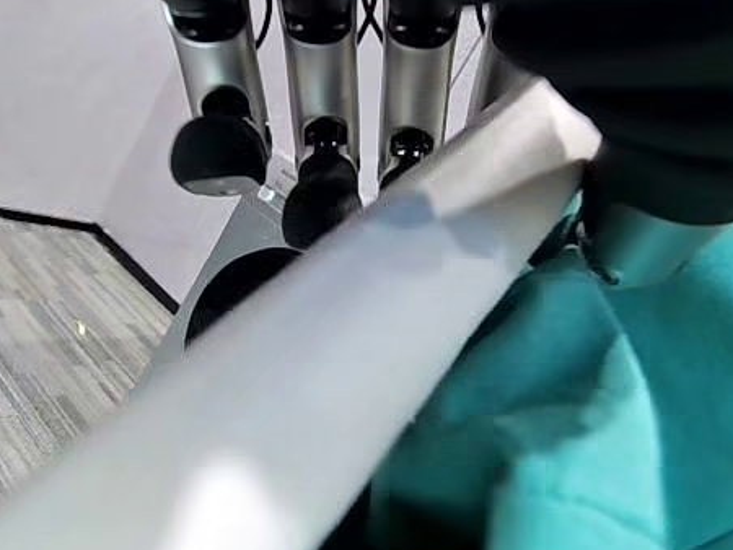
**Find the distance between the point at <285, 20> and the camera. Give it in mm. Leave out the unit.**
118

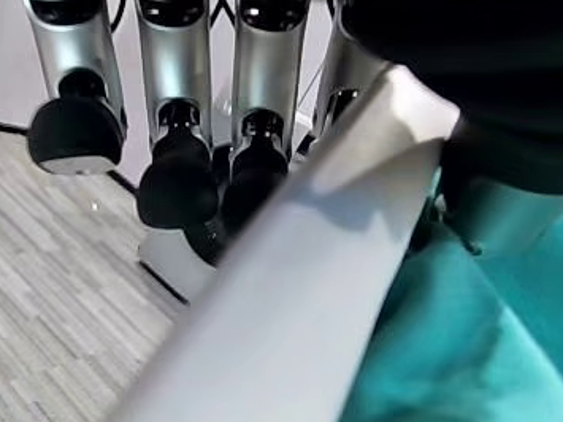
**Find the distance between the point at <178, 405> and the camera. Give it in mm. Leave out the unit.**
60

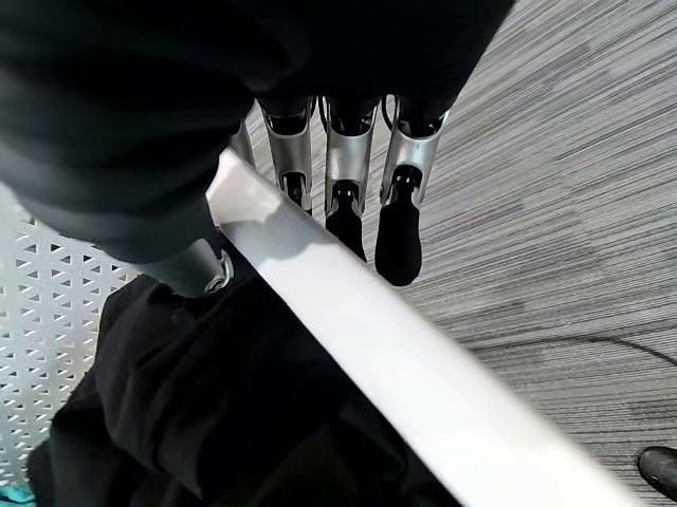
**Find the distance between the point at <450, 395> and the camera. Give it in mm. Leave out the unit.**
80

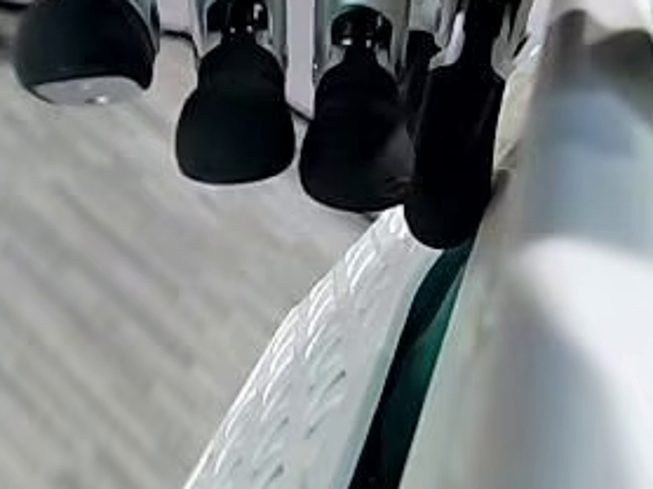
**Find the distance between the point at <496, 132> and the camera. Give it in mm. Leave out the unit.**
101

